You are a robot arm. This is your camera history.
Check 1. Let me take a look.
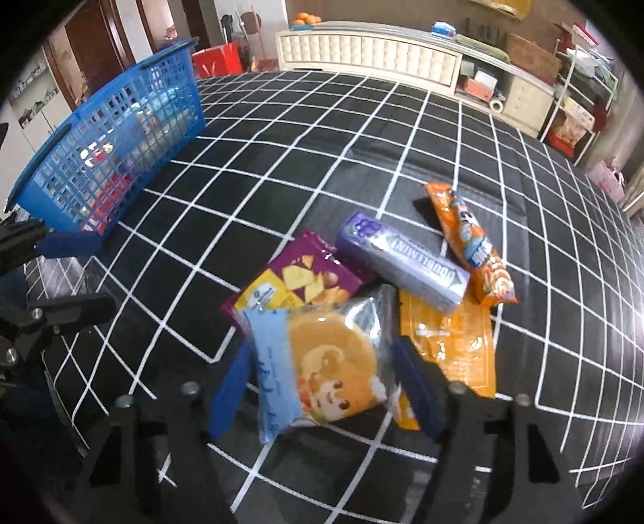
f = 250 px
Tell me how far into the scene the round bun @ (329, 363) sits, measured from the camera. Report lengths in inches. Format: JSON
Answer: {"result_in": 4}
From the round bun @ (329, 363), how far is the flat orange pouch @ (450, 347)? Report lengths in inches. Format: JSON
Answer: {"result_in": 3}
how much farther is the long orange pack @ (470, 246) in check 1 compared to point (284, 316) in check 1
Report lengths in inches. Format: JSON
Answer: {"result_in": 1}
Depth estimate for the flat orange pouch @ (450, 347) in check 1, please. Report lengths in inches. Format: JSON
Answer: {"result_in": 5}
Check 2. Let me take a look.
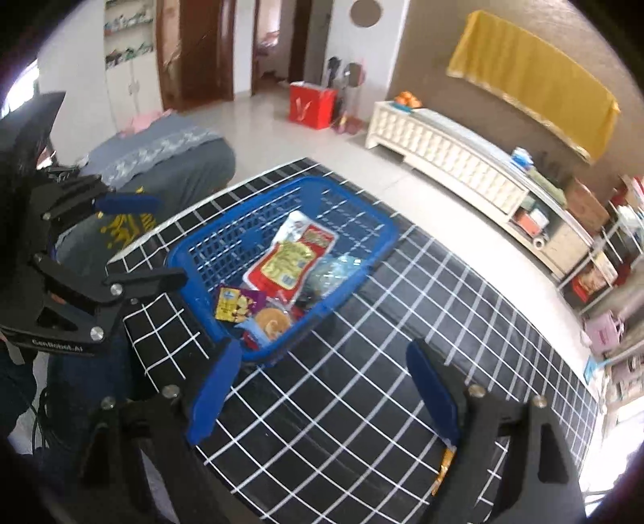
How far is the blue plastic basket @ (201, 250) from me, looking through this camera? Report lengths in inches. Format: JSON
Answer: {"result_in": 11}
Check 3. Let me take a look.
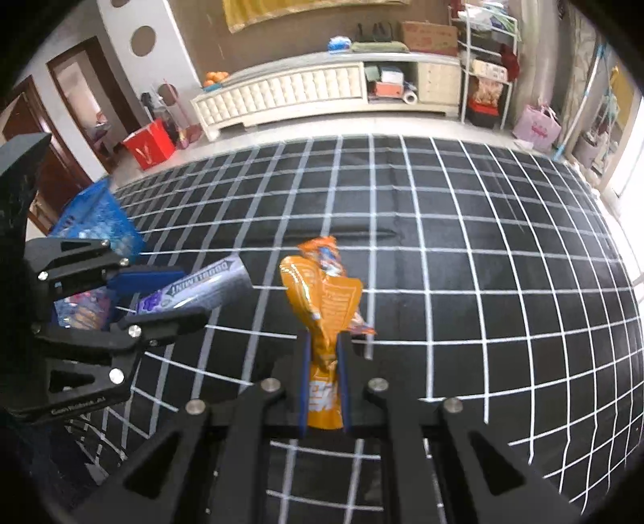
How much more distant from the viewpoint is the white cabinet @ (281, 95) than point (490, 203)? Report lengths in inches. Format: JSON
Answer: {"result_in": 37}
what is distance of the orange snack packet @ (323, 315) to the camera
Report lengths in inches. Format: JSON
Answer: {"result_in": 4}
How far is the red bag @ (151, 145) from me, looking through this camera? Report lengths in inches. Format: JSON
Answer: {"result_in": 55}
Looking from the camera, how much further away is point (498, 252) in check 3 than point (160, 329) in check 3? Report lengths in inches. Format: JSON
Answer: {"result_in": 4}
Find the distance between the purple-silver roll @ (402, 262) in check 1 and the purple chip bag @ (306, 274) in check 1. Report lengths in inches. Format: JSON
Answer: {"result_in": 2}
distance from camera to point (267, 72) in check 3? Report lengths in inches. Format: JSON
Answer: {"result_in": 42}
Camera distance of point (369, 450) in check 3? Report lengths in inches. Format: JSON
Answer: {"result_in": 6}
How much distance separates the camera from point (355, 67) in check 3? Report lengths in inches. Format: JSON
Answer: {"result_in": 39}
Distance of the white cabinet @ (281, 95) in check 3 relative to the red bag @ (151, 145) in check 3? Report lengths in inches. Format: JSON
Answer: {"result_in": 45}
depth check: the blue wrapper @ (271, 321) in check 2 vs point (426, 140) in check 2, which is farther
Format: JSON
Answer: {"result": "point (426, 140) in check 2"}
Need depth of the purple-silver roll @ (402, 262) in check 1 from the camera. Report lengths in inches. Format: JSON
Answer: {"result_in": 5}
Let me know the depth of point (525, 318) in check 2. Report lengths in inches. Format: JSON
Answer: {"result_in": 16}
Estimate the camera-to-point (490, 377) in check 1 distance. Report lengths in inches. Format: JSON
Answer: {"result_in": 4}
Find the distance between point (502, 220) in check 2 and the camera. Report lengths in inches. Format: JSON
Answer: {"result_in": 48}
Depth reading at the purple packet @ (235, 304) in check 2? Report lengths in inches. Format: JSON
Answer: {"result_in": 13}
